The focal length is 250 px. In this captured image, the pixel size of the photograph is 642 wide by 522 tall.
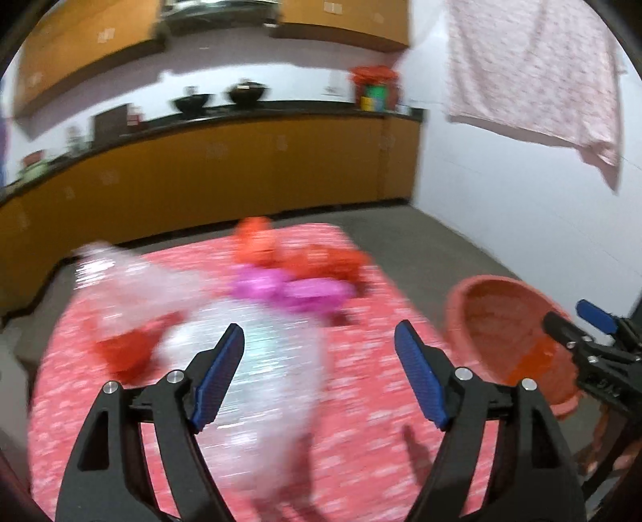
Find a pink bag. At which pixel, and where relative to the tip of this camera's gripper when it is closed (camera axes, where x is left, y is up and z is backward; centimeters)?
(292, 289), offset (3.1, 0.5, -13.5)

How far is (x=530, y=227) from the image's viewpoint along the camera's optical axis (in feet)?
3.31

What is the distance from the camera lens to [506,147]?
3.355 ft

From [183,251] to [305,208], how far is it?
1437 mm

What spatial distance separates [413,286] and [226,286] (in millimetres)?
981

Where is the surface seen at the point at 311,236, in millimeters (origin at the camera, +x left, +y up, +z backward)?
(19, 48, -461)

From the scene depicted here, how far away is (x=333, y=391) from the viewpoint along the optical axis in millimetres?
209

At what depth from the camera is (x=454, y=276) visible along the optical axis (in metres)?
1.19

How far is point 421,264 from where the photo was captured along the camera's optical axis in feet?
4.21

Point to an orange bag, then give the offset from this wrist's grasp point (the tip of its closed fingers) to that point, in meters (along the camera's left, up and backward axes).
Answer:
(316, 259), offset (0.006, 0.038, -0.172)

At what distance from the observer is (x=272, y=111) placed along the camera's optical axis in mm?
1278

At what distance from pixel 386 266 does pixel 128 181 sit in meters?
1.64

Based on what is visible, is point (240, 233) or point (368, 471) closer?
point (368, 471)

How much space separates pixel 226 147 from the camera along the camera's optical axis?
1303 mm

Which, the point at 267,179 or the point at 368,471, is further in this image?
the point at 267,179

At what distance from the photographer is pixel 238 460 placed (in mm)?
117

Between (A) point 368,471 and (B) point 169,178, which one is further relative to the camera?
(B) point 169,178

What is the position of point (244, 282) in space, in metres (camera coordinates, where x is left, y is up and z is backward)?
(0.082, -0.022, -0.257)

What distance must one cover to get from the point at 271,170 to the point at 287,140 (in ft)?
0.72

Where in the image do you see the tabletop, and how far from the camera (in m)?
[361,418], 0.185 m

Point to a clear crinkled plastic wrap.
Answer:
(257, 361)
